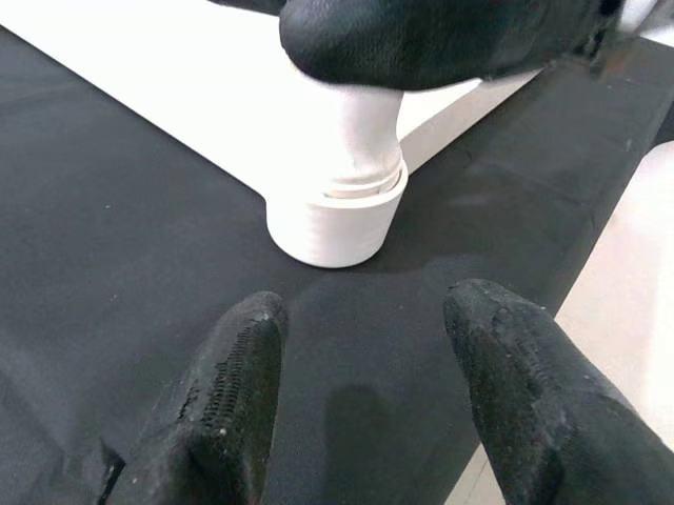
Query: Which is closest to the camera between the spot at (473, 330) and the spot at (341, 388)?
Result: the spot at (473, 330)
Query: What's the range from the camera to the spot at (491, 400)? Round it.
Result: 0.08 m
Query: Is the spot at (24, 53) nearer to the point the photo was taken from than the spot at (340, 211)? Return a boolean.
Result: false
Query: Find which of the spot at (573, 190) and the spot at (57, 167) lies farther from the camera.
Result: the spot at (573, 190)
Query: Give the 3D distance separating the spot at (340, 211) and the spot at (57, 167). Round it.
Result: 0.16 m
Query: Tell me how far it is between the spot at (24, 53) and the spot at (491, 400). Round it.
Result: 0.37 m
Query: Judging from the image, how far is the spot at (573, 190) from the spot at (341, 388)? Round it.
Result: 0.21 m
